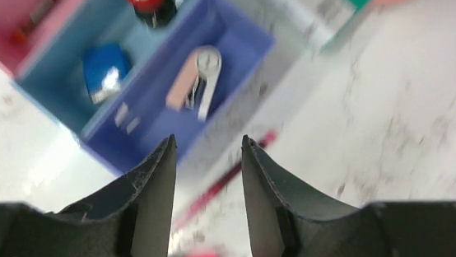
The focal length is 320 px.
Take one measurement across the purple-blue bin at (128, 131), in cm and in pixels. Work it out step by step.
Actual size ≈ 16.6 cm
Opposite edges: (113, 171), (245, 16)
Apparent size = √((245 - 113)² + (171 - 16)²) = 204 px
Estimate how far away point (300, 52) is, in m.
0.336
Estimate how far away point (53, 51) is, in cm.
27.8
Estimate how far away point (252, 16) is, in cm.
33.9
